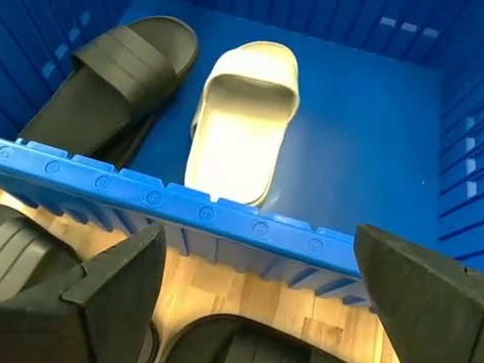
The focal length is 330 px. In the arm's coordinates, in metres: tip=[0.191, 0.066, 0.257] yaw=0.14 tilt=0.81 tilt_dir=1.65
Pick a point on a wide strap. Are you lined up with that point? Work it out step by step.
Wide strap: pixel (120, 55)
Where the gripper would land, going straight down: (234, 311)
Error right in the picture ≈ -0.121 m
Error up in the picture ≈ 0.230 m
Picture right, in the arm's axes = (cos(yaw), sin(yaw)) = (cos(0.14), sin(0.14)) = (0.990, 0.140)
Picture up, in the arm's axes = (-sin(yaw), cos(yaw)) = (-0.140, 0.990)
Move = error right × picture right + error up × picture up = -0.121 × (0.990, 0.140) + 0.230 × (-0.140, 0.990) = (-0.152, 0.211) m
Target = tip + move = (0.191, 0.066) + (-0.152, 0.211) = (0.039, 0.277) m
Length of the move = √((-0.152)² + 0.211²) = 0.260 m
Lined up (within 0.02 m)? 0.260 ≥ 0.02, so no
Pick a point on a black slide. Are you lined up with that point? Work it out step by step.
Black slide: pixel (93, 121)
Where the gripper would land, going straight down: (234, 311)
Error right in the picture ≈ -0.146 m
Error up in the picture ≈ 0.169 m
Picture right, in the arm's axes = (cos(yaw), sin(yaw)) = (cos(0.14), sin(0.14)) = (0.990, 0.140)
Picture up, in the arm's axes = (-sin(yaw), cos(yaw)) = (-0.140, 0.990)
Move = error right × picture right + error up × picture up = -0.146 × (0.990, 0.140) + 0.169 × (-0.140, 0.990) = (-0.168, 0.147) m
Target = tip + move = (0.191, 0.066) + (-0.168, 0.147) = (0.023, 0.213) m
Length of the move = √((-0.168)² + 0.147²) = 0.223 m
Lined up (within 0.02 m)? 0.223 ≥ 0.02, so no
